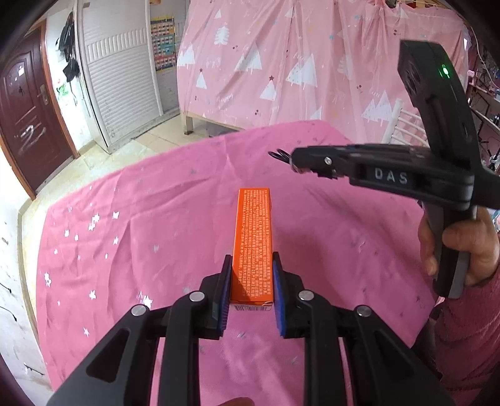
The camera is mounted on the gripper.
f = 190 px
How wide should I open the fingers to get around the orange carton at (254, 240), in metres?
0.023

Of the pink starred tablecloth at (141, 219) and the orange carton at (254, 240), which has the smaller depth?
orange carton

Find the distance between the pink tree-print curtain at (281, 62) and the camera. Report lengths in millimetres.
911

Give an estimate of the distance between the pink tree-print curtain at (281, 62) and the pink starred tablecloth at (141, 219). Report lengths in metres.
1.219

